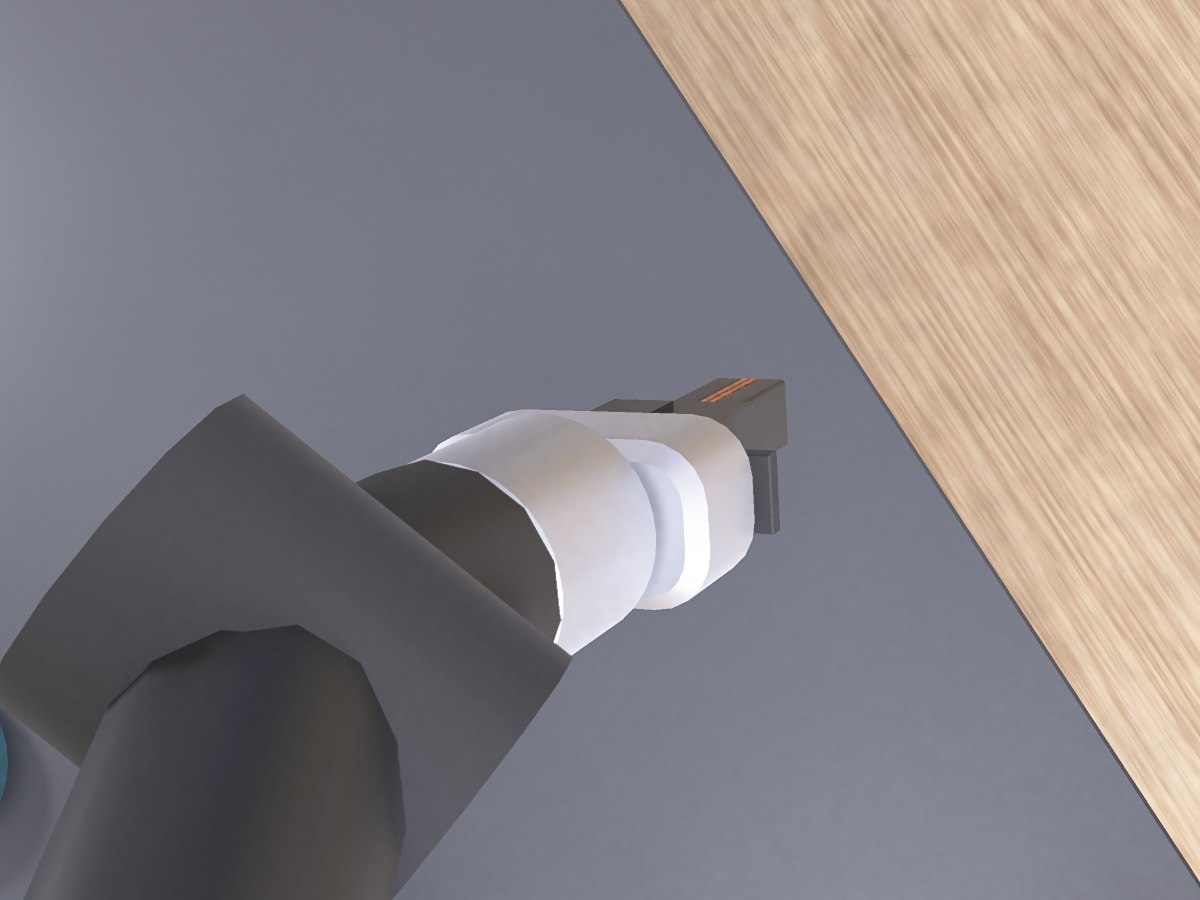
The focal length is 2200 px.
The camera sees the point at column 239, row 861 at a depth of 14.9 inches.
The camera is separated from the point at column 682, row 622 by 40.2 inches.
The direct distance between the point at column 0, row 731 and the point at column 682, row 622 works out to 12.6 inches.
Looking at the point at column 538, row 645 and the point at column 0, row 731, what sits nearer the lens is the point at column 538, row 645.
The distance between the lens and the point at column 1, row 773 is 39.8 inches.
